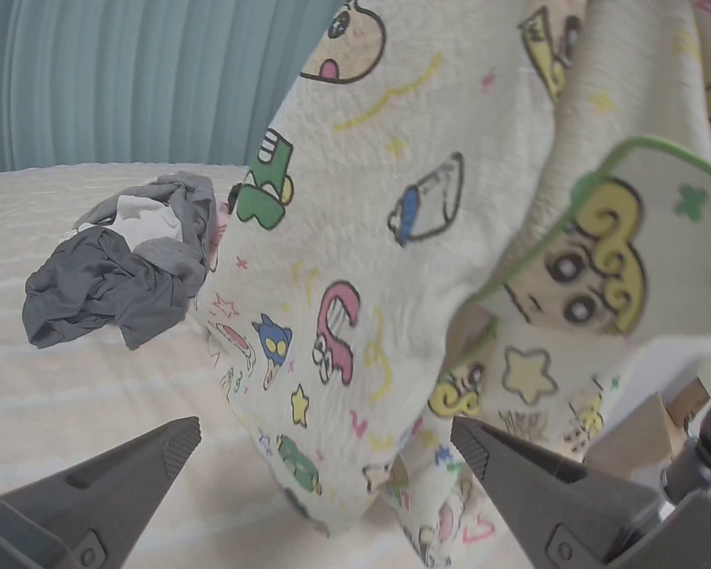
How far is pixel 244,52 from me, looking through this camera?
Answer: The distance between the lens and pixel 244,52 is 98.0 cm.
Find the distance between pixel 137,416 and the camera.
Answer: Looking through the camera, pixel 137,416 is about 19.2 cm away.
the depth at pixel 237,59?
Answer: The distance from the camera to pixel 237,59 is 98.3 cm.
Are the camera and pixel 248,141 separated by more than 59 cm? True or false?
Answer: True.
